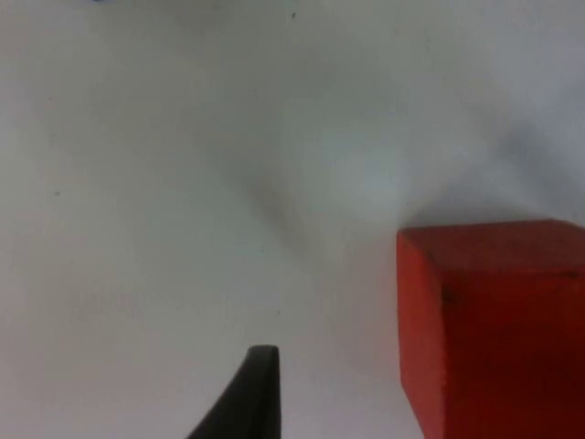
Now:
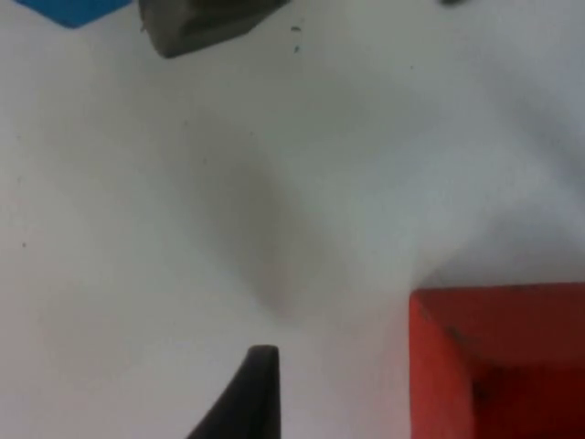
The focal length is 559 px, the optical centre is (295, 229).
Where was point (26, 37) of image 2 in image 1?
[57, 13]
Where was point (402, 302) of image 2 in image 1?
[390, 242]
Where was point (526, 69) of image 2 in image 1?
[497, 32]
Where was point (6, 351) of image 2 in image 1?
[45, 291]
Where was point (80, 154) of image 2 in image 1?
[106, 115]
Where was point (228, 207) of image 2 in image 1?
[236, 160]
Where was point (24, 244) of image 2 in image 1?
[58, 196]
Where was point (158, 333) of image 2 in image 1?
[177, 273]
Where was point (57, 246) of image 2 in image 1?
[87, 197]
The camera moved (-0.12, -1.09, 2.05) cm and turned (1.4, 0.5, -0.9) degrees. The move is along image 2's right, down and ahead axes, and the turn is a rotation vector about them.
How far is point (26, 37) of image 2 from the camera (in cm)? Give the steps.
In image 1: (57, 13)
Lens distortion: small
Corrected for the turn = (57, 13) rotated by (-1.4, -0.5, 0.9) degrees = (57, 24)
Disparity in x = 57 − 26 = 31 px
Pixels from centre = 57 − 295 = -238 px
Depth = (focal length × move right − pixels from centre × move ahead) / disparity = (559 × (-0.12) − (-238) × 2.05) / 31 = (-67.08 − (-487.9)) / 31 = 420.82 / 31 = 13.6 cm
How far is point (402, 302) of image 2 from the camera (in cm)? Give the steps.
In image 1: (390, 242)
Lens distortion: small
Corrected for the turn = (390, 242) rotated by (-1.4, -0.5, 0.9) degrees = (385, 257)
Disparity in y = 257 − 302 = -45 px
Pixels from centre = 257 − 229 = 28 px
Depth = (focal length × move down − pixels from centre × move ahead) / disparity = (559 × (-1.09) − 28 × 2.05) / (-45) = (-609.31 − 57.4) / (-45) = -666.71 / (-45) = 14.8 cm
